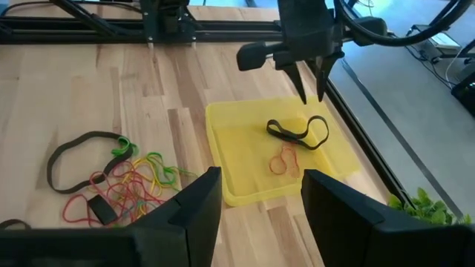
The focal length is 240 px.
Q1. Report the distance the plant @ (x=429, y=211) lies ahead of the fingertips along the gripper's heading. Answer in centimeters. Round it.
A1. Still 21 cm.

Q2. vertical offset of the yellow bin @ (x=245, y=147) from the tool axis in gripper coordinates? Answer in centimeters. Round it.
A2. Move 14 cm down.

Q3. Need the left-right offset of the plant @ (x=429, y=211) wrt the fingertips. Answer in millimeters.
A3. It comes to 280 mm to the right.

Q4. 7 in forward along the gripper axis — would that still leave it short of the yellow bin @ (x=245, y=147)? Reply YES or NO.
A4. YES

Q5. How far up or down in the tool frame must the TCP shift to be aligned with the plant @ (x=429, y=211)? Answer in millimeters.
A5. Move the gripper 187 mm down.

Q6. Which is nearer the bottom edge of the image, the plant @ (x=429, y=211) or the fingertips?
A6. The plant @ (x=429, y=211) is nearer the bottom of the image than the fingertips.

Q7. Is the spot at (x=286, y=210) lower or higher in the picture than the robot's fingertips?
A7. The spot at (x=286, y=210) is lower in the picture.

